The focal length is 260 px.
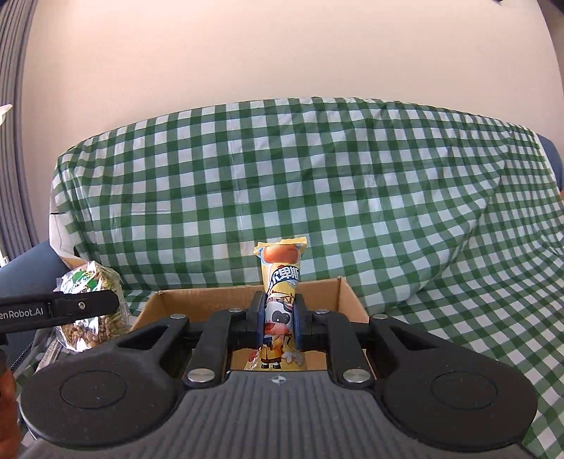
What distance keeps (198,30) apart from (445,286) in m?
0.99

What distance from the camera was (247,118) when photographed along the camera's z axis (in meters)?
0.57

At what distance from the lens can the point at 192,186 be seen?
578 millimetres

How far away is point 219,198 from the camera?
0.58 metres

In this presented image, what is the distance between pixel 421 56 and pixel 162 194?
936 millimetres

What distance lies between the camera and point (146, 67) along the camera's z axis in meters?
0.63

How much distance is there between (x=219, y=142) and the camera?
1.871 ft

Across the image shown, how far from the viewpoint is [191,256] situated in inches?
21.80

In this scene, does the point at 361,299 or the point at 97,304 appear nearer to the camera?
the point at 97,304

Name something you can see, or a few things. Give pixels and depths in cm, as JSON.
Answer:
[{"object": "grain bag", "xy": [92, 282], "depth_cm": 17.3}, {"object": "box", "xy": [197, 300], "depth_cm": 36.0}, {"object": "yellow snack stick", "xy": [280, 275], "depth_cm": 14.1}]

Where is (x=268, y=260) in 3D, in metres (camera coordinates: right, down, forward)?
(-0.007, 0.014, 0.154)

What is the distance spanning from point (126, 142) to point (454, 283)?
87.5 centimetres

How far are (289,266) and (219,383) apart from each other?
0.10 meters

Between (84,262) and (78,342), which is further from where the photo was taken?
(84,262)

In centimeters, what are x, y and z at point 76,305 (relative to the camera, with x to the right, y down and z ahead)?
(-12.8, 4.3, 12.5)

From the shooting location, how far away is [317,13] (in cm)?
61.1

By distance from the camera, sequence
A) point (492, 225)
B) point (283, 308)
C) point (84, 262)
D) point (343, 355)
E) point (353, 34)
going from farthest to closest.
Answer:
point (353, 34)
point (492, 225)
point (84, 262)
point (283, 308)
point (343, 355)

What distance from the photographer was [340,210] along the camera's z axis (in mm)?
589
